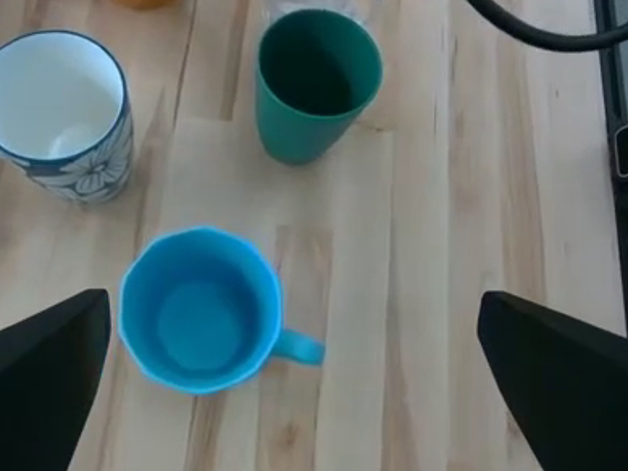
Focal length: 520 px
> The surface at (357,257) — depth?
40.0 centimetres
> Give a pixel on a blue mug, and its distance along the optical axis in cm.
(200,313), 36.0 centimetres
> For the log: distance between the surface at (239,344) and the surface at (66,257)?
13.8 centimetres
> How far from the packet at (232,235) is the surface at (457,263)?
no packet visible
